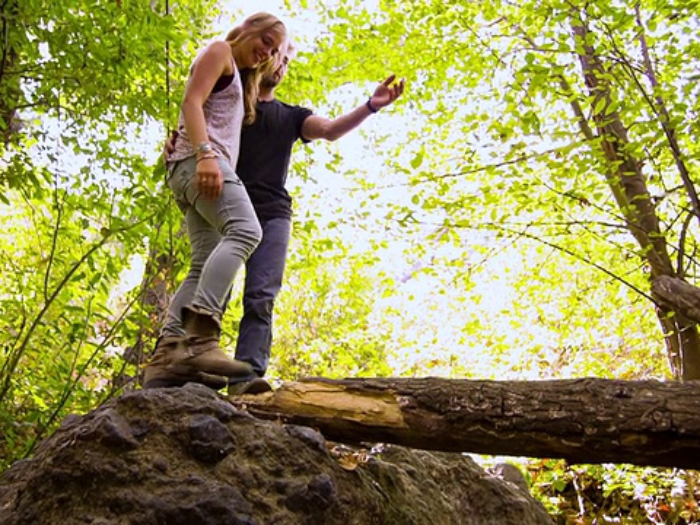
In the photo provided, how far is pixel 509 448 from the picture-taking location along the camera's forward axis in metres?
2.09

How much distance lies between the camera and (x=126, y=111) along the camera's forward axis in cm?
375

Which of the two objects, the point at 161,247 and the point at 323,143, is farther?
the point at 323,143

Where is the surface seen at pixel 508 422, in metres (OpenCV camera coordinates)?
(0.53, 0.54, 2.06)

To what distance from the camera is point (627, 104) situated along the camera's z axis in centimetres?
369

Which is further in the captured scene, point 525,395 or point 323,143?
point 323,143

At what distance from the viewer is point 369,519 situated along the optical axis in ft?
6.28

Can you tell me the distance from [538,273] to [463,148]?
1406 mm

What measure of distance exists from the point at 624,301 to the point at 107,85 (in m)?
4.92

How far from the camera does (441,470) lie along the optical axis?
2.74 metres

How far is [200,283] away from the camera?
8.26 feet

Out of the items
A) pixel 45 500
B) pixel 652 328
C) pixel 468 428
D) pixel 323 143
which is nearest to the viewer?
pixel 45 500

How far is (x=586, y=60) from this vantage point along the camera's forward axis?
4884mm

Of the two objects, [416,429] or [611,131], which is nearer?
[416,429]

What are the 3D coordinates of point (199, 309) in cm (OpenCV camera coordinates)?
(-60, 19, 244)

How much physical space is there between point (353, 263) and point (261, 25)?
4.30 meters

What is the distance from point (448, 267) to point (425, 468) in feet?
10.3

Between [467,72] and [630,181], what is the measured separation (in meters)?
1.77

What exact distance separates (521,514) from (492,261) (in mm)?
4032

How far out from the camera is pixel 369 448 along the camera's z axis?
267 centimetres

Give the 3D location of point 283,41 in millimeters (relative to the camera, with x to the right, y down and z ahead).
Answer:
(-316, -1053, 2901)

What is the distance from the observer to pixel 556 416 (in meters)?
2.04

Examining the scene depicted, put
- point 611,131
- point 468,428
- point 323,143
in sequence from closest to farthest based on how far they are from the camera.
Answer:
point 468,428
point 611,131
point 323,143
